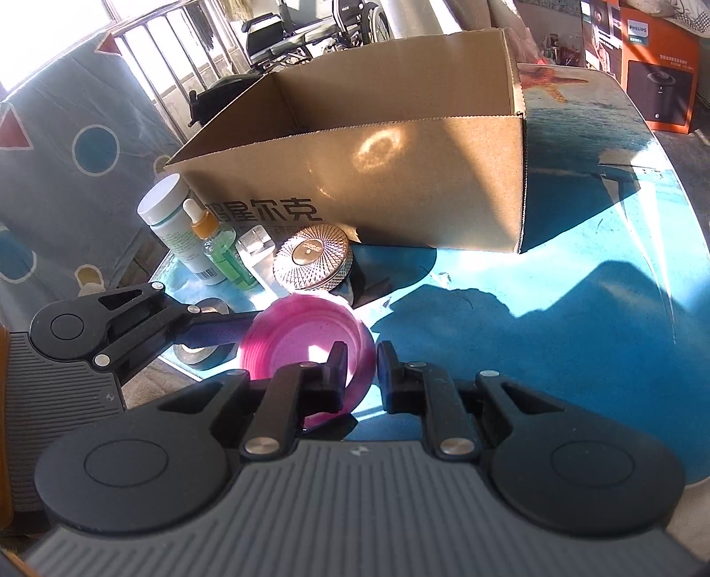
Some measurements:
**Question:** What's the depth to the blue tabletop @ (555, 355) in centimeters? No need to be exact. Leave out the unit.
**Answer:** 18

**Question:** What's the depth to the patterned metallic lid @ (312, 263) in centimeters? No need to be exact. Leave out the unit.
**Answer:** 23

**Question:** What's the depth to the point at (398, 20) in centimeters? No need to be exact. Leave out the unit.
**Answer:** 106

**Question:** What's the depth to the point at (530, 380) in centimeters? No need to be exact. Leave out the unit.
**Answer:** 18

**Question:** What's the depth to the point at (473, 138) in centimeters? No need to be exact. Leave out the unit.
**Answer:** 17

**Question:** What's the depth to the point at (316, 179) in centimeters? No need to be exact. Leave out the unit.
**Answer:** 24

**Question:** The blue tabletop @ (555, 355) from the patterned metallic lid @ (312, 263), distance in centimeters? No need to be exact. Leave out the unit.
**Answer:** 17

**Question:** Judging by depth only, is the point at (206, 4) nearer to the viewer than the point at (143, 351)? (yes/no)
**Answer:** no

